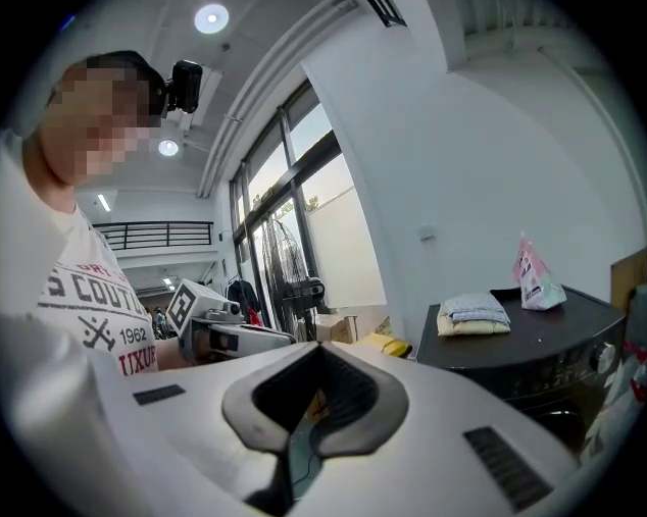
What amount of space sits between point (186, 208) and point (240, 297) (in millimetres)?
3335

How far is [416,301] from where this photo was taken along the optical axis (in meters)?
0.899

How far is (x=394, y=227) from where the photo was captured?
97.7 cm

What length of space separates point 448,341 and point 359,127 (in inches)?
59.10

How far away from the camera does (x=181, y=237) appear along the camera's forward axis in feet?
10.552

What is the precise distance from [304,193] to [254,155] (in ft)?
7.050

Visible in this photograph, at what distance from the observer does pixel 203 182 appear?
3.456 meters

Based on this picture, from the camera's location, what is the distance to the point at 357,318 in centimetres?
141.9

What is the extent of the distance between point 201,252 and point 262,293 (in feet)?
7.848

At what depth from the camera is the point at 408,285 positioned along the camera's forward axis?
0.935 m

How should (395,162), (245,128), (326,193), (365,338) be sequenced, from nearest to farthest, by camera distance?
(395,162) → (365,338) → (326,193) → (245,128)

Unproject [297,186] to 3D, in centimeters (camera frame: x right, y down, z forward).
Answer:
(-35.7, -99.9, 200.5)

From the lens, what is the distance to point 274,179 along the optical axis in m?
2.385

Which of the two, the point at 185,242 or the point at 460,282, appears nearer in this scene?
the point at 460,282

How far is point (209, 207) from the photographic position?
3.934 meters

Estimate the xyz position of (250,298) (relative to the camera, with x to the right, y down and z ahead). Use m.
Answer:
(-1.370, 0.741, 2.684)

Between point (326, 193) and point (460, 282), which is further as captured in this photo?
point (326, 193)

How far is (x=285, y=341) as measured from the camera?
16.1 centimetres

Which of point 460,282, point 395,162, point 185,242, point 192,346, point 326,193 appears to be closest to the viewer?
point 192,346

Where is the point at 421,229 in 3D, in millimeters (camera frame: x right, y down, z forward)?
(615, -183, 864)

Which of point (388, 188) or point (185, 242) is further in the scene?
point (185, 242)

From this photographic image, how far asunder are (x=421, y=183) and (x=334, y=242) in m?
1.040

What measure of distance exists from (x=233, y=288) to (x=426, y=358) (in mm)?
3037
